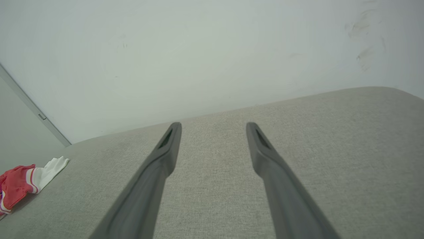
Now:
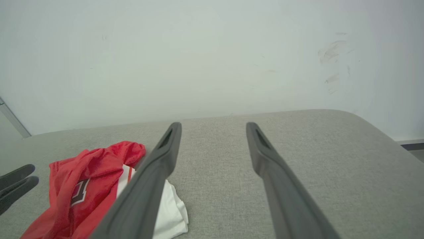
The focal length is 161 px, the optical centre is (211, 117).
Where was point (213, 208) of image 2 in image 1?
[248, 197]
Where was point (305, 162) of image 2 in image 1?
[345, 144]
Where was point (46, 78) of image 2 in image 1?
[79, 91]
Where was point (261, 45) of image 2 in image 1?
[280, 28]
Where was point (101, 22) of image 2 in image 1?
[121, 32]
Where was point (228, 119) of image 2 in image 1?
[253, 109]
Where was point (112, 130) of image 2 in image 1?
[142, 131]
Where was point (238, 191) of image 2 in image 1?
hidden
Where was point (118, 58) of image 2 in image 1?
[140, 64]
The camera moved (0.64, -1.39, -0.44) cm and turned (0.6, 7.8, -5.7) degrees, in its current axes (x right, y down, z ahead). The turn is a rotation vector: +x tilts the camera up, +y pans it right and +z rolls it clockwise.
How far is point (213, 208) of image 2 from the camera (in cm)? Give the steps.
Same point in image 1: (248, 197)
Lens distortion: small
Without the rotation = (248, 197) rotated by (-0.6, -7.8, 5.7) degrees = (218, 200)
Shift in y = 200 - 208 = -8 px, too small to triangulate
Depth by eye ≈ 22.5 cm
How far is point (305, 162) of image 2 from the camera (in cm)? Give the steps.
Same point in image 1: (345, 144)
Lens distortion: too large to triangulate
Depth by eye ≈ 27.6 cm
